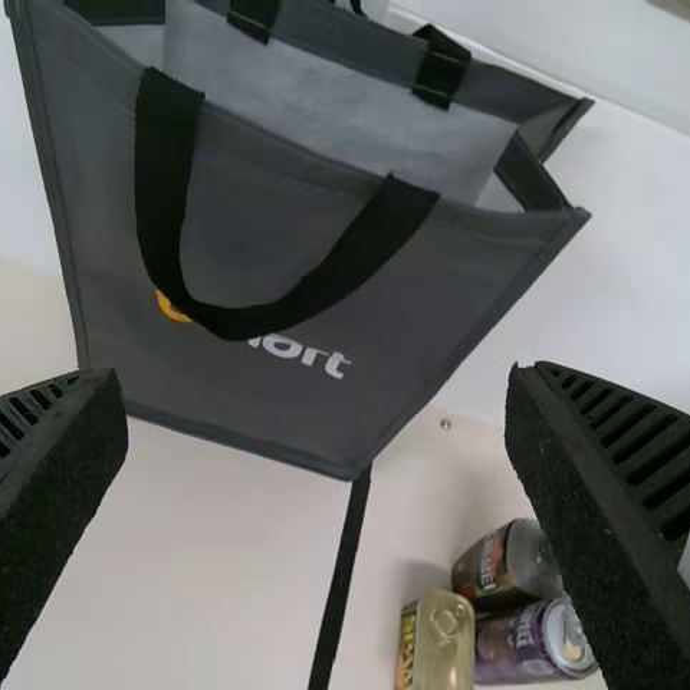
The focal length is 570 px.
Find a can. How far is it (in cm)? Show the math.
Location: (436, 624)
Edge pixels: (400, 639), (473, 639)
Size in pixels = 473 - 400 = 73 px
Real size ~ 6.5 cm
Depth = focal length * real size / size in pixels = 570 * 6.5 / 73 = 50.8 cm
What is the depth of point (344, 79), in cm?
35.1
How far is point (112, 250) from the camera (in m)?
0.37
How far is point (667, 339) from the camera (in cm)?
52.1
